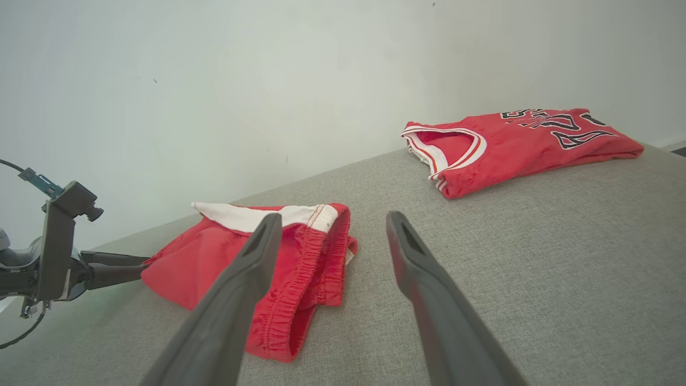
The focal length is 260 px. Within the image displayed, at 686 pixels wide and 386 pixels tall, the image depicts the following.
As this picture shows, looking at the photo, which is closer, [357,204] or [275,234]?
[275,234]

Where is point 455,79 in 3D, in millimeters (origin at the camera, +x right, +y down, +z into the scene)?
(236, -282, 547)

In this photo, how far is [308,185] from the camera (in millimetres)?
425

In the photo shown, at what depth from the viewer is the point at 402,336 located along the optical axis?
181 millimetres

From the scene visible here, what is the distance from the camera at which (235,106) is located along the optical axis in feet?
1.808

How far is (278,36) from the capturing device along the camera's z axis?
19.48 inches

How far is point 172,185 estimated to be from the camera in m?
0.627

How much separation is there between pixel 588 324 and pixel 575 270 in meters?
0.043

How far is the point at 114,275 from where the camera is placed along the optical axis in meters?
0.293

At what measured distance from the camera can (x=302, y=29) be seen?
1.611 ft

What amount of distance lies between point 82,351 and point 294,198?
29.1cm

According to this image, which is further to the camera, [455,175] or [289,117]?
[289,117]

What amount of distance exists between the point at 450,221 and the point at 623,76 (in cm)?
68.5

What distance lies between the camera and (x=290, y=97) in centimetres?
54.7

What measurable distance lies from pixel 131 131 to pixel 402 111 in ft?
1.974

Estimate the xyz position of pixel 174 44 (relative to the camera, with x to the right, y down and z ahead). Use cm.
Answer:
(-32.8, -32.6, 49.2)

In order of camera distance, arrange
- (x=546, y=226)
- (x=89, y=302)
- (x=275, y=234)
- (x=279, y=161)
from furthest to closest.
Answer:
(x=279, y=161) → (x=89, y=302) → (x=546, y=226) → (x=275, y=234)

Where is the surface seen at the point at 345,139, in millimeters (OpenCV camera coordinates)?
(3, -167, 597)

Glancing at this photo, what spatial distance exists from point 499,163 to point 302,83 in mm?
422

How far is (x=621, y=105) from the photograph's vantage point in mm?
585

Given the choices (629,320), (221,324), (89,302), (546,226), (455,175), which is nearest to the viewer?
(221,324)

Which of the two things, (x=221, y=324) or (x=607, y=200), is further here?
(x=607, y=200)

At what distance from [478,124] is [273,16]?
0.420 metres
